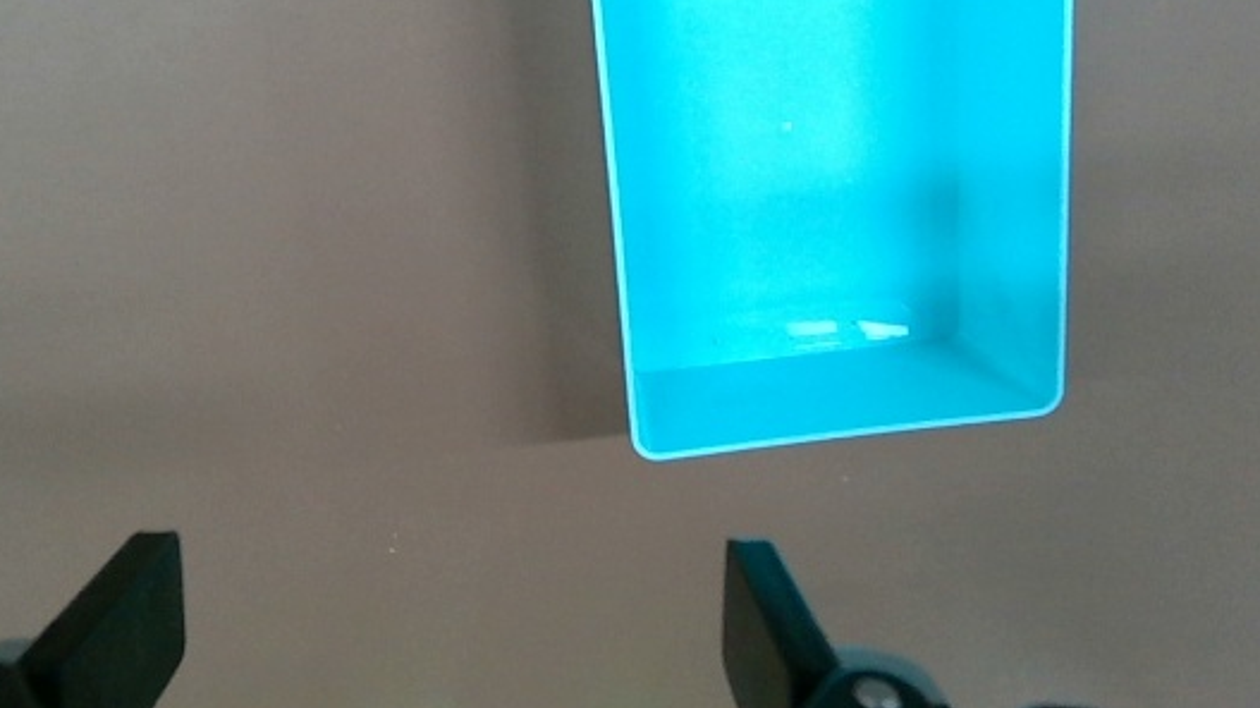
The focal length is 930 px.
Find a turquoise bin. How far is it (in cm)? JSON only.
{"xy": [835, 1], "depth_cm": 55.9}
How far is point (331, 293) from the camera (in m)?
0.592
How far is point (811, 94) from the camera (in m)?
0.571
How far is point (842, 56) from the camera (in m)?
0.566
